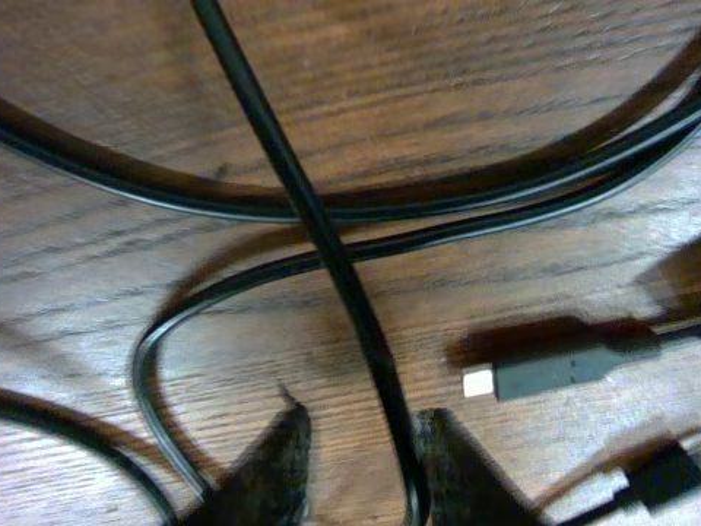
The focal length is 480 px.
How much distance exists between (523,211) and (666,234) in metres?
0.032

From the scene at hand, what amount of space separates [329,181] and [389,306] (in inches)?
1.15

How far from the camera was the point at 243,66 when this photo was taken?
0.247 feet

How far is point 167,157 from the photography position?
87mm

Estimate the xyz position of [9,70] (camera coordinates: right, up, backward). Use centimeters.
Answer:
(-5.6, 3.2, -8.1)

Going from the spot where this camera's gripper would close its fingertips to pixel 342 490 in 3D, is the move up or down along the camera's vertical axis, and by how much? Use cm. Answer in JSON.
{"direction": "down", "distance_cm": 2.7}

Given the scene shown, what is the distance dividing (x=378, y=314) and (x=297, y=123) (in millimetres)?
42

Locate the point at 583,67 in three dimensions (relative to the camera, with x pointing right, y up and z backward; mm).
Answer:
(40, 33, -78)

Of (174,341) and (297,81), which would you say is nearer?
(297,81)

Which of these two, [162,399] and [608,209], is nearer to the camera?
[608,209]

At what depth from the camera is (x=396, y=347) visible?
0.104 metres

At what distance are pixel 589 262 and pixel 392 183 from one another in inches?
1.74

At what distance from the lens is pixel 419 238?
0.089 metres

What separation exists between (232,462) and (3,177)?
0.081 meters

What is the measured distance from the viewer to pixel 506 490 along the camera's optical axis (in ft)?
0.203

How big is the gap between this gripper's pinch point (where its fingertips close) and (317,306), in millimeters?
28

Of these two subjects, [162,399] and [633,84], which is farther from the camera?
[162,399]

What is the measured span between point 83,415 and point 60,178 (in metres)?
0.058

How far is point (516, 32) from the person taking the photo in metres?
0.076

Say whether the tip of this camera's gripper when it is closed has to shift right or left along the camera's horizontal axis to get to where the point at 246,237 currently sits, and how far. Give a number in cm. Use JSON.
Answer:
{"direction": "left", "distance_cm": 2.5}

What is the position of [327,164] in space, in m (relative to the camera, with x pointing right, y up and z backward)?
(-0.004, 0.018, -0.086)

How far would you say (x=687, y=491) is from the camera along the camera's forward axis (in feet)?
0.373

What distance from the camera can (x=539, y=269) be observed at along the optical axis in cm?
9.5

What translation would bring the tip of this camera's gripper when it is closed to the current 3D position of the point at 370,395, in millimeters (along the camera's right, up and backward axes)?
(0, 3, -16)

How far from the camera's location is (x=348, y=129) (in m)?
0.084
